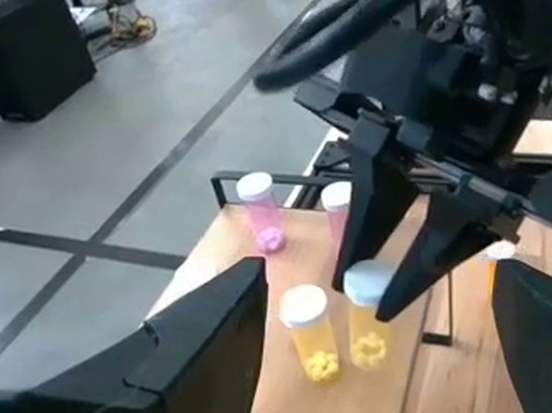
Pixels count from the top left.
Were the two exactly the same model, which would appear bigger in this gripper's view, the white cap seen at x=366, y=279 or the pink bottle seen at x=257, y=184? the white cap
Would a depth camera at this viewpoint give the pink bottle seen at x=257, y=184 a lesser depth reading than the white cap seen at x=366, y=279? no
Seen from the camera, is the motion left or right when the hand shifts sideways from where the white cap seen at x=366, y=279 is to where the pink bottle seen at x=257, y=184 is? left
Is the pink bottle seen at x=257, y=184 in the direction the gripper goes when it moves right in the camera image? no
Moving sideways, through which edge could the white cap seen at x=366, y=279 leave the frame only after the longer trip: left or right? left
